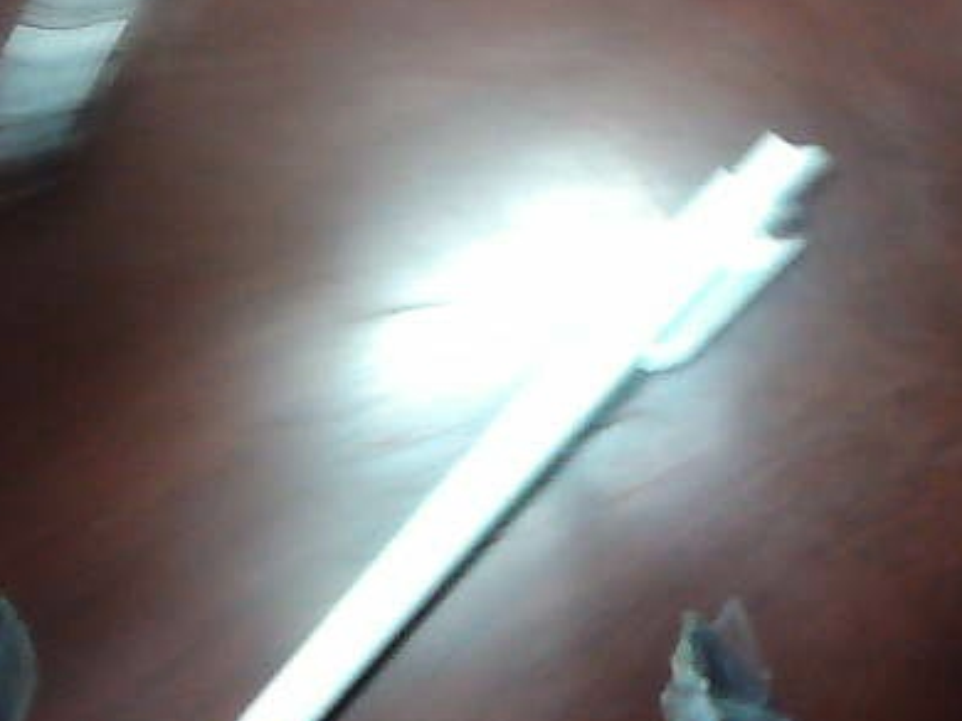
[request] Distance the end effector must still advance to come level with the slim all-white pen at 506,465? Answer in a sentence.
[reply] Looking down the gripper's axis, the fingertips are behind the slim all-white pen at 506,465 by 80 millimeters.
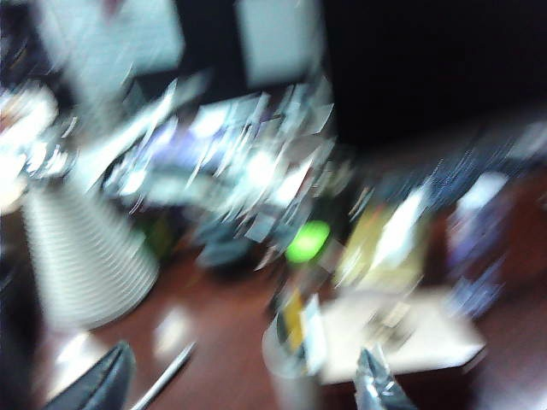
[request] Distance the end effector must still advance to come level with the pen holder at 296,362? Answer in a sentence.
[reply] Looking down the gripper's axis, the fingertips are behind the pen holder at 296,362 by 190 millimeters.
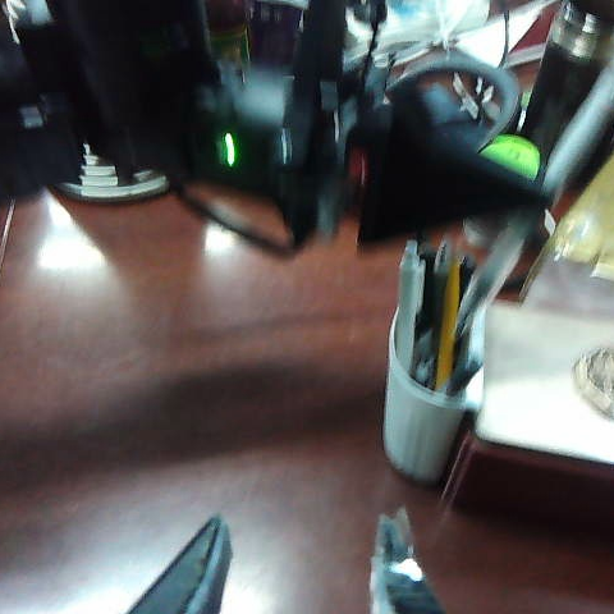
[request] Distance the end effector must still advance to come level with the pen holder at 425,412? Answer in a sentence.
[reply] Looking down the gripper's axis, the fingertips are behind the pen holder at 425,412 by 176 millimeters.
